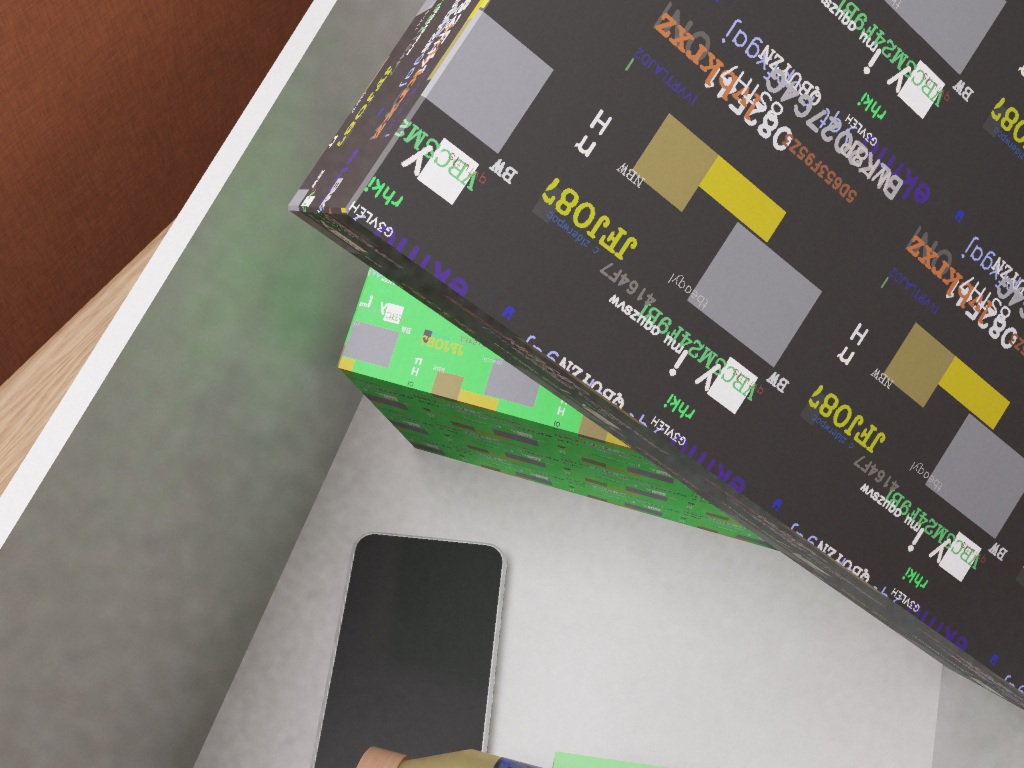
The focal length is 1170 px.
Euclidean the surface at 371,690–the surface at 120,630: 14.1 cm
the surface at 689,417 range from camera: 23.1 cm
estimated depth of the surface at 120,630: 36.7 cm
